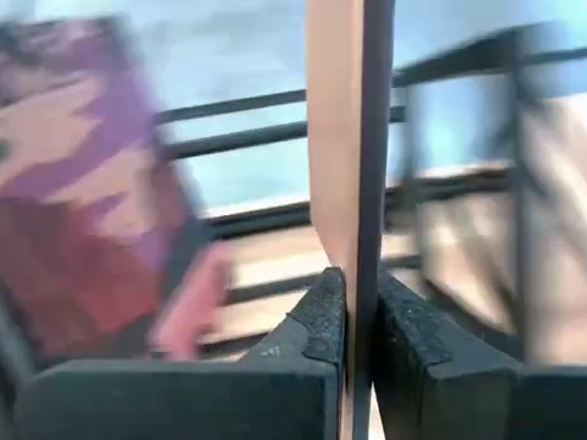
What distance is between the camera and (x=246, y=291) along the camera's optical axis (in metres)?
0.41

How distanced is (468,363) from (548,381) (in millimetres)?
26

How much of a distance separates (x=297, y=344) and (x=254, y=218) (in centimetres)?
39.5

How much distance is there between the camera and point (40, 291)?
226 mm

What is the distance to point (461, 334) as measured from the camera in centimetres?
6.8

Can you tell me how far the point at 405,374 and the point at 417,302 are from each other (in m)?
0.02

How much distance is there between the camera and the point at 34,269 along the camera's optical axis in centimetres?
22.4

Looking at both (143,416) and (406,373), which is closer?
(143,416)

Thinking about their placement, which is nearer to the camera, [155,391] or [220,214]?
[155,391]

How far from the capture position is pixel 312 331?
2.78 inches

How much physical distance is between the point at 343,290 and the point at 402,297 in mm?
14

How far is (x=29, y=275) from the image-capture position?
0.22 meters

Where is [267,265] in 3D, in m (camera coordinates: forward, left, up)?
(0.430, 0.028, -0.050)

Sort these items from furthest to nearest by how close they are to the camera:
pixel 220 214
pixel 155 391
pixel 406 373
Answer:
1. pixel 220 214
2. pixel 406 373
3. pixel 155 391

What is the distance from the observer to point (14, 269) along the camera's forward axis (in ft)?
0.71

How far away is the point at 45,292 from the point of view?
8.96 inches

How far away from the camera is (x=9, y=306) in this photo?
21.2 centimetres

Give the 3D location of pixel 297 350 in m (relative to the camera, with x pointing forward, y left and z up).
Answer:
(0.064, -0.001, -0.021)

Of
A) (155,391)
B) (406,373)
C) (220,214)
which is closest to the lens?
(155,391)

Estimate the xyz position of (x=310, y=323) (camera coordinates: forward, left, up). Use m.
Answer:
(0.074, -0.003, -0.019)

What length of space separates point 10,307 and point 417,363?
0.23m
